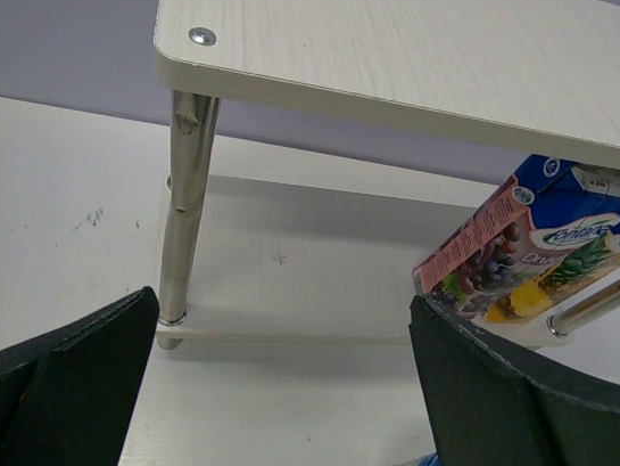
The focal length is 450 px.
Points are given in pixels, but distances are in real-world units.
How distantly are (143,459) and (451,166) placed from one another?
0.614 metres

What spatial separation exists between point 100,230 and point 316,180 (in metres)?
0.304

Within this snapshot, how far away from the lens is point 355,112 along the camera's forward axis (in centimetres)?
21.8

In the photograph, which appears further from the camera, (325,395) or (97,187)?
(97,187)

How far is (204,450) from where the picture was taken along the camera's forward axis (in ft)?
1.356

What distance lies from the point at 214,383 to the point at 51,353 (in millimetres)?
390

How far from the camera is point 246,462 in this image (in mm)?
418

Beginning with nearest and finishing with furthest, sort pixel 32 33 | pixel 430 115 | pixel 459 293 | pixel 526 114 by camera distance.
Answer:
1. pixel 430 115
2. pixel 526 114
3. pixel 459 293
4. pixel 32 33

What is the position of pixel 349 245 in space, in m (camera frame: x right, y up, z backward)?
(0.047, -0.015, -0.527)

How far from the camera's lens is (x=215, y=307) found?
432 mm

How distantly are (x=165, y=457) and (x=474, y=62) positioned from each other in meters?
0.408

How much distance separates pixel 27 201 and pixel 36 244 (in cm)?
6.2

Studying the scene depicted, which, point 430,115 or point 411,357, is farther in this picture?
point 411,357

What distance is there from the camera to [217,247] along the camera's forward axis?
0.470m

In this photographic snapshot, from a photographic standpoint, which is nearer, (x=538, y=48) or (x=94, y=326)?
(x=94, y=326)

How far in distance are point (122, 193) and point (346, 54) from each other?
1.352 ft

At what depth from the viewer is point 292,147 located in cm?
68.9

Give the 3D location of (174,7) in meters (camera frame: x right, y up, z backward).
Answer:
(-0.063, 0.105, -0.209)

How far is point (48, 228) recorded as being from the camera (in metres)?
0.494

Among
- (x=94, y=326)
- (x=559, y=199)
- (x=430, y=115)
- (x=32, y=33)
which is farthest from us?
(x=32, y=33)

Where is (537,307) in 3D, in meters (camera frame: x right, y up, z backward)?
(0.248, -0.081, -0.486)

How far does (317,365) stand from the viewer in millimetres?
498

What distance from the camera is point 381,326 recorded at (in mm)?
476
